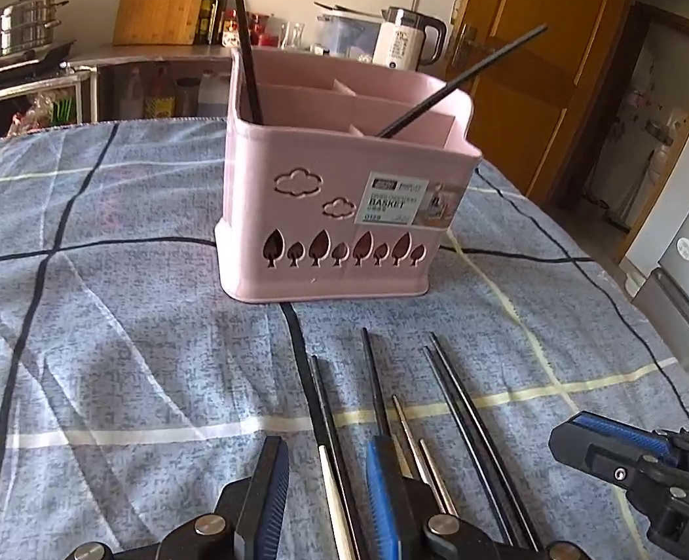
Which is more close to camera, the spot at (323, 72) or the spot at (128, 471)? the spot at (128, 471)
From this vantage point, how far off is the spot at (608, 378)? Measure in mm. about 263 millimeters
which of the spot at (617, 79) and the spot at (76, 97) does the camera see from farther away the spot at (617, 79)
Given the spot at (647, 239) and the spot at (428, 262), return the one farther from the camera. the spot at (647, 239)
